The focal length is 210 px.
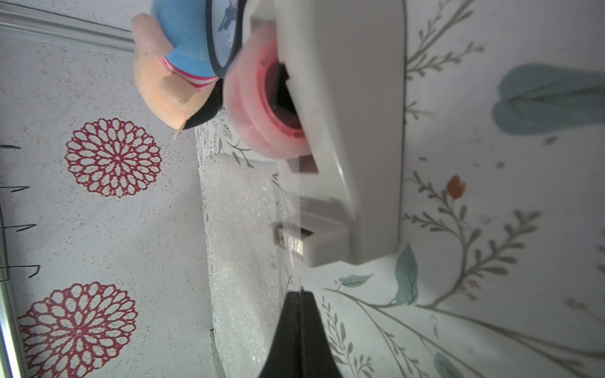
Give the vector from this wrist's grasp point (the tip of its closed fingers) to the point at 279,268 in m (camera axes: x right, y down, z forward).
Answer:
(-0.021, 0.024, 0.109)

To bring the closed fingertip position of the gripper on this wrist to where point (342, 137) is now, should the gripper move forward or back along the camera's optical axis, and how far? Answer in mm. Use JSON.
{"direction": "back", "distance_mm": 19}

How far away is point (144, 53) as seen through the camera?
0.739ft

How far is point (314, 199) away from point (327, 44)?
0.189 feet

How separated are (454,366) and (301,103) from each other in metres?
0.113

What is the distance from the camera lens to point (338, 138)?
0.249 feet

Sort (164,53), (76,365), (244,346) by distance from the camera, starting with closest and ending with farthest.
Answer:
(164,53) → (244,346) → (76,365)

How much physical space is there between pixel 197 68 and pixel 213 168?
21.4cm

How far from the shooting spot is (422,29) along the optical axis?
3.20 inches

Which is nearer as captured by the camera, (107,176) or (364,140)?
(364,140)

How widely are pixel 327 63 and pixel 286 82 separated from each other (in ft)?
0.052

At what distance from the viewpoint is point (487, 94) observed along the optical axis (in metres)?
0.068

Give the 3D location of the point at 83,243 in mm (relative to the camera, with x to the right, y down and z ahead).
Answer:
(-487, 121, 472)

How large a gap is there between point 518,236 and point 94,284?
71.9cm

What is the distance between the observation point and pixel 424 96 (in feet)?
0.273

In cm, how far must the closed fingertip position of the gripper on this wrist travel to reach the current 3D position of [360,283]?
4.3

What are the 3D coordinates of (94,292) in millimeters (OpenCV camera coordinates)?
(-478, 233, 490)

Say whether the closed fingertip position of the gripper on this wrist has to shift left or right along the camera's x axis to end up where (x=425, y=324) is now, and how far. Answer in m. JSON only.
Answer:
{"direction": "right", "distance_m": 0.054}

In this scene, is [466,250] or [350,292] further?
[350,292]

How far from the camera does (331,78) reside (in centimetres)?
7.1

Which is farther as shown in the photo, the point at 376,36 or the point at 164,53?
the point at 164,53

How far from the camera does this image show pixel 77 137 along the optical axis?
45.3 centimetres

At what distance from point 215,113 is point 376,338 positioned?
0.308 meters

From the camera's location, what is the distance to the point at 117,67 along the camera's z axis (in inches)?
18.82

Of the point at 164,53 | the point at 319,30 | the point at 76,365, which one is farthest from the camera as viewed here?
the point at 76,365

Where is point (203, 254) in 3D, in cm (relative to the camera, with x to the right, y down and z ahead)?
(-28.3, 18.8, 61.8)

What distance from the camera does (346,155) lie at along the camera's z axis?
0.078 meters
